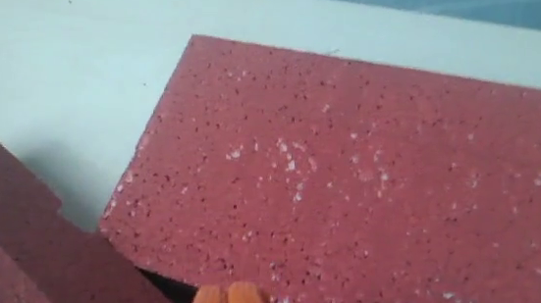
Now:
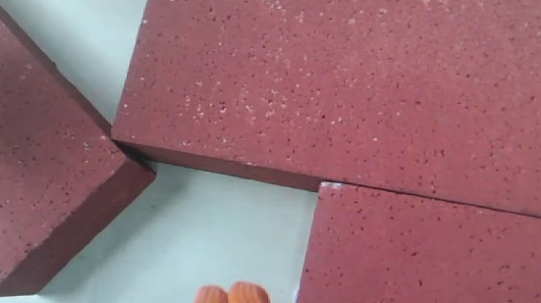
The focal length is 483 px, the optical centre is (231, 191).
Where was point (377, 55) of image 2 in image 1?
out of view
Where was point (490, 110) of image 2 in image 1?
out of view
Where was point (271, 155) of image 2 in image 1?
out of view
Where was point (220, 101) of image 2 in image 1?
out of view
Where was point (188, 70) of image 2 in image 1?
out of view
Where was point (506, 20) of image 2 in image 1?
out of view
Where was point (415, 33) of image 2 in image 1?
out of view
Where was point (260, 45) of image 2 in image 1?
out of view
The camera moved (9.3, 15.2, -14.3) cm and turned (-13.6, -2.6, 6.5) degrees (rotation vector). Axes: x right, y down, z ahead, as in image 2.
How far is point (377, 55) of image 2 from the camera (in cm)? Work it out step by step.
Same point in image 1: out of view, so can't triangulate
Estimated depth ≈ 26.2 cm
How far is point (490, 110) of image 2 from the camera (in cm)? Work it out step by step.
Same point in image 1: out of view, so can't triangulate
Estimated depth ≈ 24.4 cm
